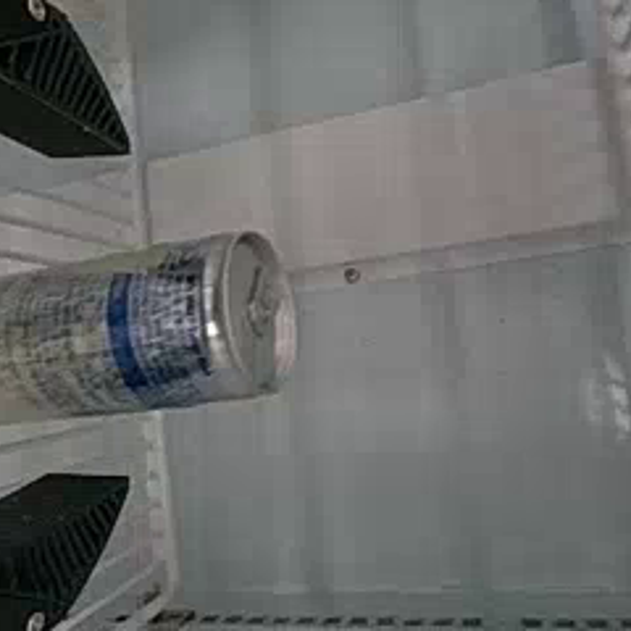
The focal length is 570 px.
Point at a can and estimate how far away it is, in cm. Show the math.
Pixel: (51, 327)
Edges: (76, 260), (98, 414)
Size in pixels = sqrt((98 - 76)^2 + (414 - 260)^2) = 156 px
Physical size ≈ 5.0 cm
Depth = focal length * physical size / size in pixels = 570 * 5.0 / 156 = 18.3 cm
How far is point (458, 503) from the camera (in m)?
0.315
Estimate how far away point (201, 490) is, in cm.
35.7
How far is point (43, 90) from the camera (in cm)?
13.4
